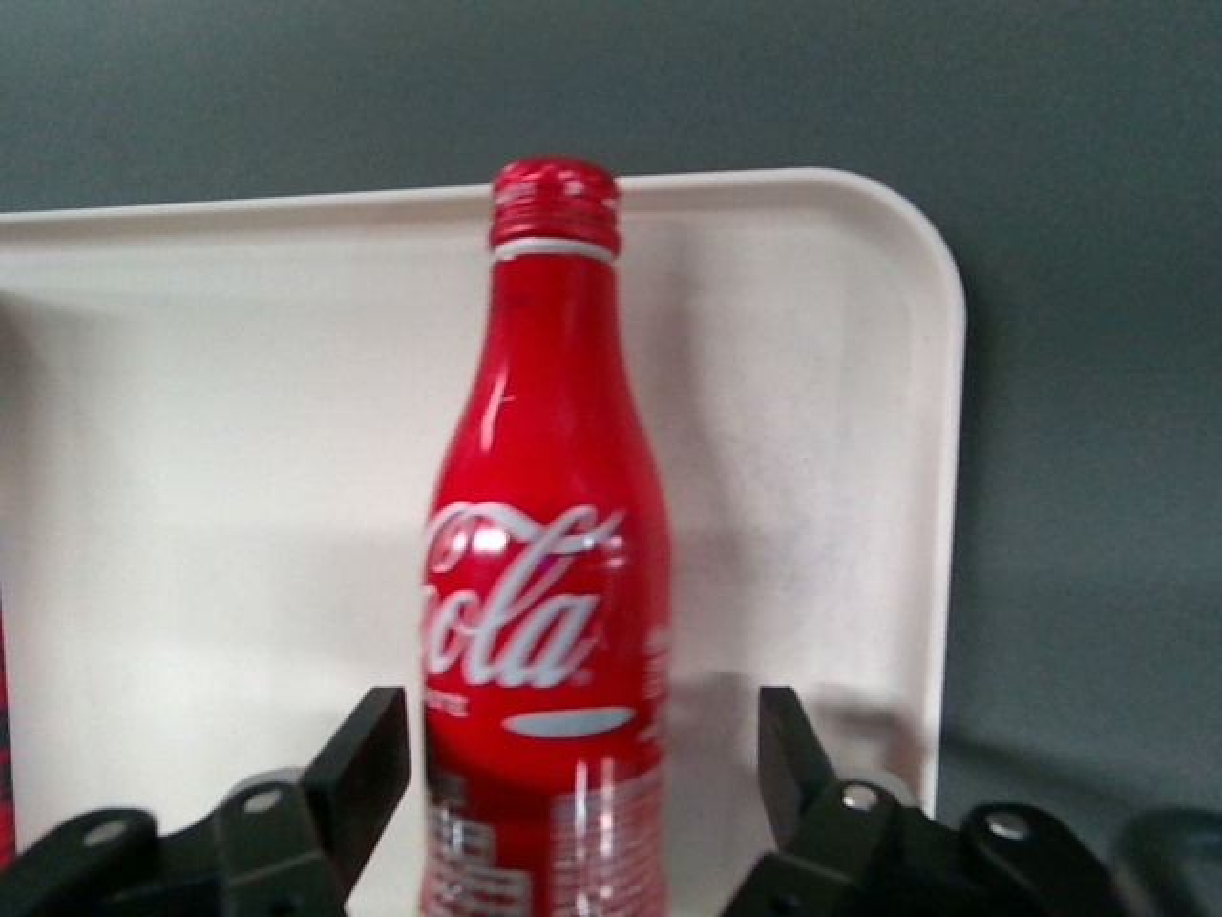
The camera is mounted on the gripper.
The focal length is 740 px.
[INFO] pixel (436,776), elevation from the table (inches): 2
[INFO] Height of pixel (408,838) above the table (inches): 0
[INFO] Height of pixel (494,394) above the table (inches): 2
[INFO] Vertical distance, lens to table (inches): 7
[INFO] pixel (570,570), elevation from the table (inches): 2
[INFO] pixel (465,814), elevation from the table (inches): 2
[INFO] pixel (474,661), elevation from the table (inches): 2
